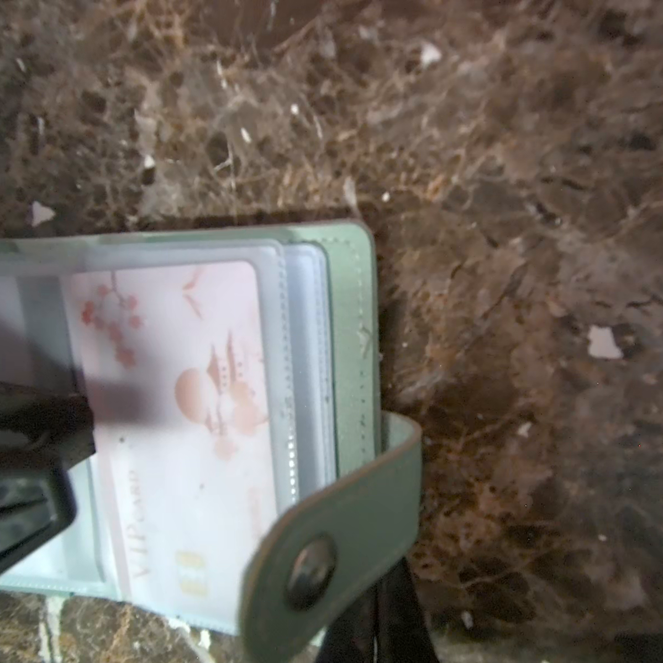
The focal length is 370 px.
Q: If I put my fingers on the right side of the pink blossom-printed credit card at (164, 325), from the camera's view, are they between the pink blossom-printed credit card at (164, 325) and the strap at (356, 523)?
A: Yes.
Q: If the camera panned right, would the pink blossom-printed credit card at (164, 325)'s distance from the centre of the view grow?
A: Yes.
